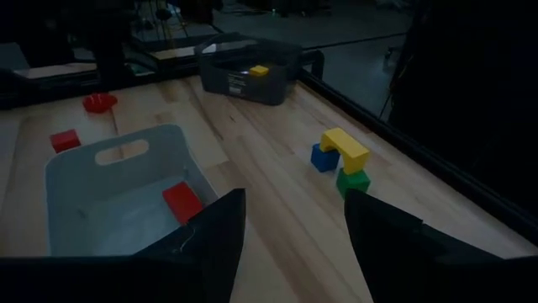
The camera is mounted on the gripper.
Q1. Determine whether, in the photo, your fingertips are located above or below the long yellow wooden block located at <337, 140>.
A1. below

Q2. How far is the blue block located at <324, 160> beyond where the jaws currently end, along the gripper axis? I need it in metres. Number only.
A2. 0.260

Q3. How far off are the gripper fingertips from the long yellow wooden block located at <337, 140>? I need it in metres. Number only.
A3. 0.263

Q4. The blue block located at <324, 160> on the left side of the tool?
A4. nope

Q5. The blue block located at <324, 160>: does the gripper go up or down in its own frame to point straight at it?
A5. down

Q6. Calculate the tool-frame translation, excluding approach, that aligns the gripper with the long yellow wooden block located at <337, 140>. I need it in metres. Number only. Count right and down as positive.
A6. (0.075, 0.055)

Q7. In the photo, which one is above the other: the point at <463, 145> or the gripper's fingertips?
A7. the point at <463, 145>

